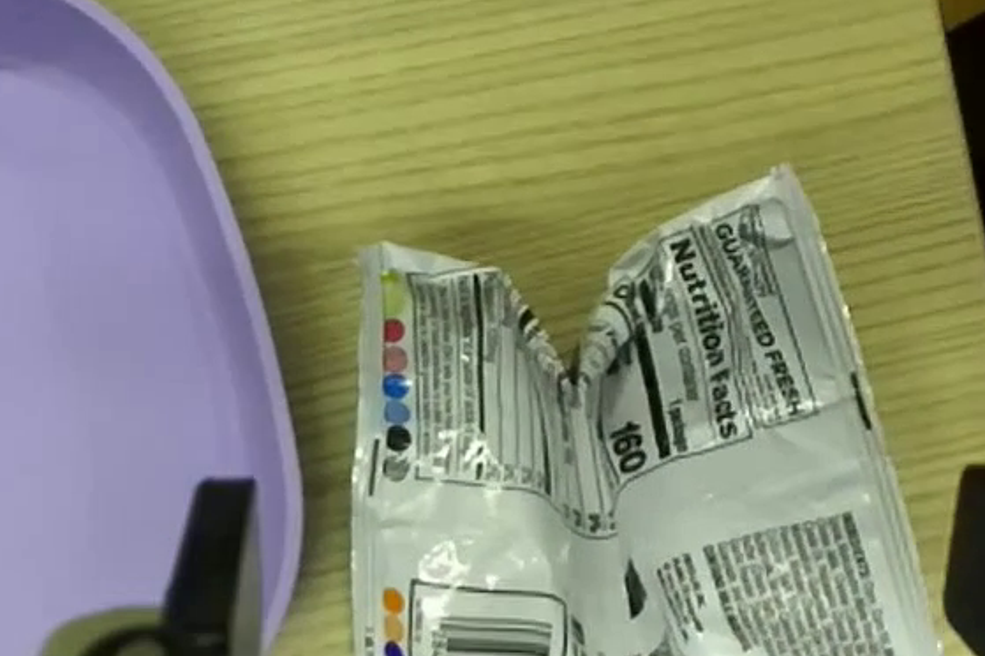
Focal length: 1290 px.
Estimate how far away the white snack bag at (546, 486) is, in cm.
26.7
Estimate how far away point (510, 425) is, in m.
0.269
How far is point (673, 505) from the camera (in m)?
0.273
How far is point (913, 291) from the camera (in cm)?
29.2
